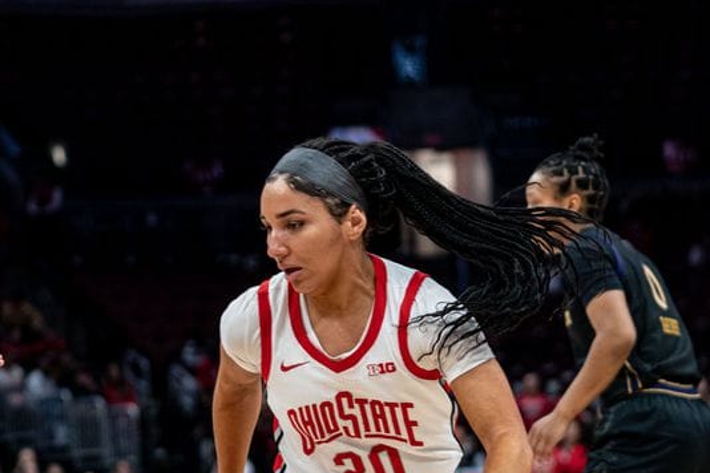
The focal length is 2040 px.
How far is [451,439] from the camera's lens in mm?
5053

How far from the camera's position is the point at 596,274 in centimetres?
694

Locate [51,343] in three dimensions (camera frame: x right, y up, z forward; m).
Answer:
(-4.11, -1.45, 27.58)

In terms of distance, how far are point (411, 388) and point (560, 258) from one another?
72 cm

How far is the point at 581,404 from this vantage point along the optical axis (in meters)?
6.60

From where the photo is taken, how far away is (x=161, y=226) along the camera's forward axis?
34.3 m

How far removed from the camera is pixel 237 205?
1386 inches

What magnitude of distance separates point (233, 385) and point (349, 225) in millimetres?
543

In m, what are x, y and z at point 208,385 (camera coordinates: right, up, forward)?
(-1.93, -1.97, 26.84)

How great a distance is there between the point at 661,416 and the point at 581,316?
17.8 inches

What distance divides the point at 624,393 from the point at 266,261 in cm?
2450

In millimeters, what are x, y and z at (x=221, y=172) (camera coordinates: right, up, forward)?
(-2347, 1129, 35960)

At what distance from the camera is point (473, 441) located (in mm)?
21814

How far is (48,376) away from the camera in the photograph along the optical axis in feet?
85.8

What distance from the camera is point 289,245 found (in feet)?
16.1

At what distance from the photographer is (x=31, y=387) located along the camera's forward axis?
25080 mm
